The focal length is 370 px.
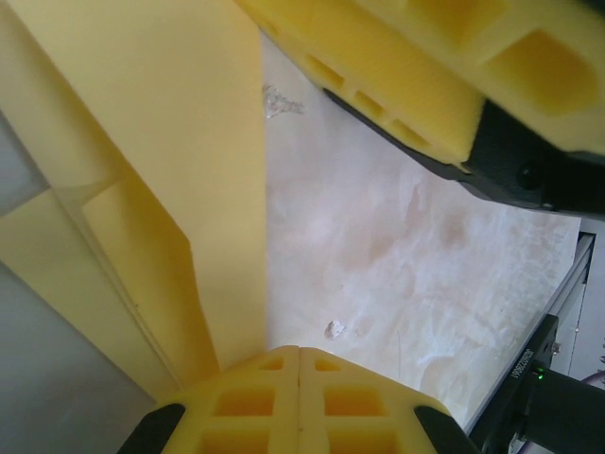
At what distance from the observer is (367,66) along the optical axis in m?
0.06

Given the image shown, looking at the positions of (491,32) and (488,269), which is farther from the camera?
(488,269)

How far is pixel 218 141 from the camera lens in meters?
0.07

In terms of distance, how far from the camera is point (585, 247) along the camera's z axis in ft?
1.62

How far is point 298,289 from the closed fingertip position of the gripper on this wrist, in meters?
0.02

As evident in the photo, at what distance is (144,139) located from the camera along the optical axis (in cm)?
6.4

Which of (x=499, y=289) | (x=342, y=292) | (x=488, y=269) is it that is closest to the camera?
(x=342, y=292)

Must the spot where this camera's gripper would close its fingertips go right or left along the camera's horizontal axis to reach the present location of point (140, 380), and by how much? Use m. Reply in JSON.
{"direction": "left", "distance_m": 0.032}

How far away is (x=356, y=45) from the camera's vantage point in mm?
61

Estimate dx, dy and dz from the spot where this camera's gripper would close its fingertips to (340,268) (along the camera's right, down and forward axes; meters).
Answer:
(0.013, -0.023, 0.022)

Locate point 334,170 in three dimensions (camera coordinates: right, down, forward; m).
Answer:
(0.011, -0.017, 0.105)

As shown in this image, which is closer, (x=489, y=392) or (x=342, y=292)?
(x=342, y=292)

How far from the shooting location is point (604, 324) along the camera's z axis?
54.2cm

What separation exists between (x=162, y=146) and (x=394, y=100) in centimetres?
4.2

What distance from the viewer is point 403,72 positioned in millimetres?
62

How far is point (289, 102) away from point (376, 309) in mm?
82

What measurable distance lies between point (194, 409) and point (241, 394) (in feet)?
0.04

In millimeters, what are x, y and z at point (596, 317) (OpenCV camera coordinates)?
(447, 129, 546)

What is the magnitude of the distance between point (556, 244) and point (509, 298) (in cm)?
12.4

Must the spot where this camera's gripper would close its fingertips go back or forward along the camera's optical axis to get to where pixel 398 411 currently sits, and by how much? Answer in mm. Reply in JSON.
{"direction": "back", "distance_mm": 33}

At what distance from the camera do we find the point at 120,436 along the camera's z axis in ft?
0.24

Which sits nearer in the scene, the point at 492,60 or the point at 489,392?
the point at 492,60

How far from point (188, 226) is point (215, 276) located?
0.043 feet

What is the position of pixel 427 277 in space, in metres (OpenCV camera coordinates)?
(0.057, 0.021, 0.161)

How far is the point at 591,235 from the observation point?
0.52m

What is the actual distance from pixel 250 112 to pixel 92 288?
46 mm

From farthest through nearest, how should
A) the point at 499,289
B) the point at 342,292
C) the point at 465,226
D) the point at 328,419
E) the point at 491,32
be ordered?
the point at 499,289
the point at 465,226
the point at 342,292
the point at 328,419
the point at 491,32
